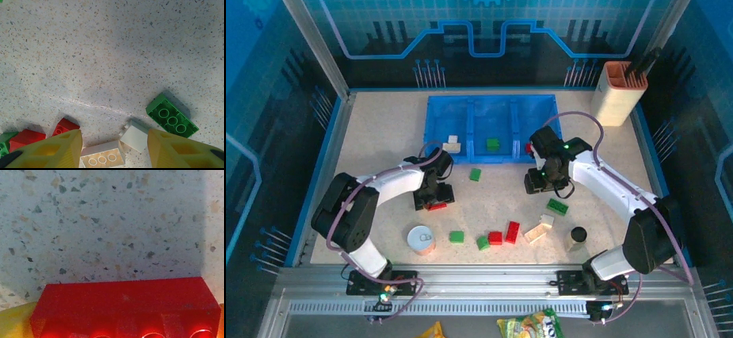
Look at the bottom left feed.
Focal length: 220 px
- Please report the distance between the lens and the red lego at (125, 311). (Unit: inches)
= 3
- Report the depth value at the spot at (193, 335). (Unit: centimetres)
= 7
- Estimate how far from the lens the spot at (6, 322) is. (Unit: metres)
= 0.08
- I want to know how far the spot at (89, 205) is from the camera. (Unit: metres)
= 0.08
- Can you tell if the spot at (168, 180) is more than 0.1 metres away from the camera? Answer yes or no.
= No.
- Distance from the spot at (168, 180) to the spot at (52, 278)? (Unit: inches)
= 2
